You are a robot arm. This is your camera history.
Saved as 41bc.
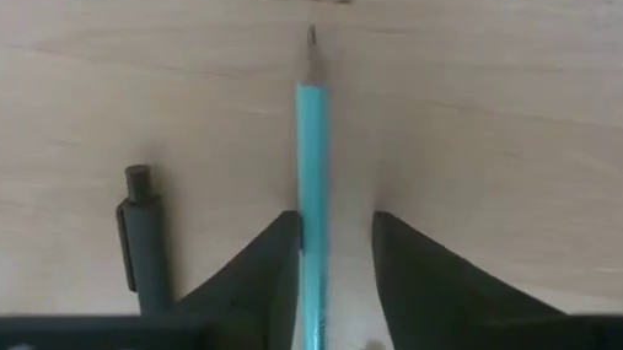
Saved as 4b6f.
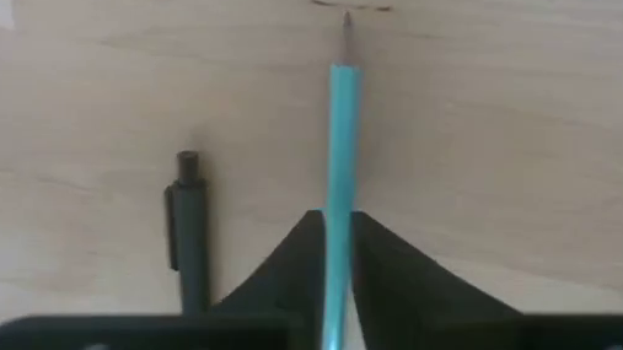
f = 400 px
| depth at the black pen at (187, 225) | 12.2cm |
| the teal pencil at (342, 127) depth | 11.1cm |
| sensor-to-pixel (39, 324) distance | 3.4cm |
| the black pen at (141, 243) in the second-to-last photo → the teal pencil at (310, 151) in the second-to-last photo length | 5.4cm |
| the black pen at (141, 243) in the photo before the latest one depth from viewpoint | 11.1cm |
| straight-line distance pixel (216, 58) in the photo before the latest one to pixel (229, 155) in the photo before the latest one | 2.5cm |
